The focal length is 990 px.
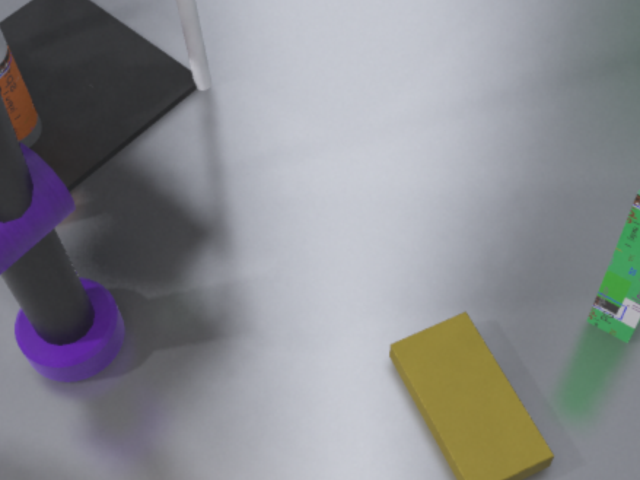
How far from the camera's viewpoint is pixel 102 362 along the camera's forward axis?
2.631 ft

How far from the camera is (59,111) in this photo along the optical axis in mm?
955

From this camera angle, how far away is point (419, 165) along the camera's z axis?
913 millimetres

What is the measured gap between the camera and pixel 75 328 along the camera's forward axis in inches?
30.55

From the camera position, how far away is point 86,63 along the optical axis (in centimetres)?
98.8
